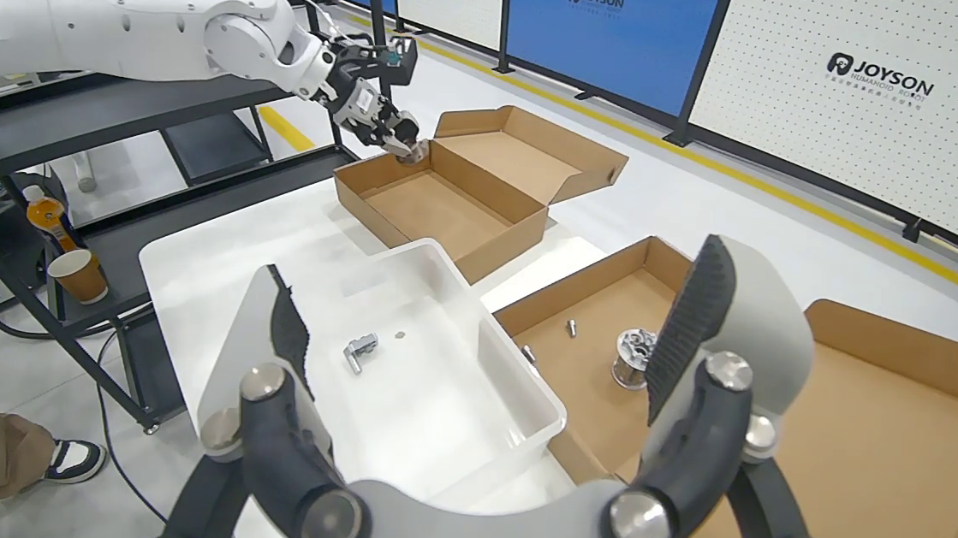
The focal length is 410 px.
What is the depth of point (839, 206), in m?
1.760
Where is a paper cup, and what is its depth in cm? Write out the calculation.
Pixel: (81, 274)
Edge pixels: (61, 255), (104, 297)
Size in pixels = sqrt((104 - 61)**2 + (297 - 255)**2) = 60 px
Physical size ~ 10.9 cm
Distance = focal length * physical size / size in pixels = 410 * 10.9 / 60 = 74.5 cm
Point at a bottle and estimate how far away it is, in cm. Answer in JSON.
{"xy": [44, 216], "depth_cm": 71.9}
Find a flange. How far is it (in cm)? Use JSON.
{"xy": [410, 147], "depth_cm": 63.6}
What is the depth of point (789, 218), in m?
1.657
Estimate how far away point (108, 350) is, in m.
1.062
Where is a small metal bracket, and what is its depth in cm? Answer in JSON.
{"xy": [362, 351], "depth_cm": 49.9}
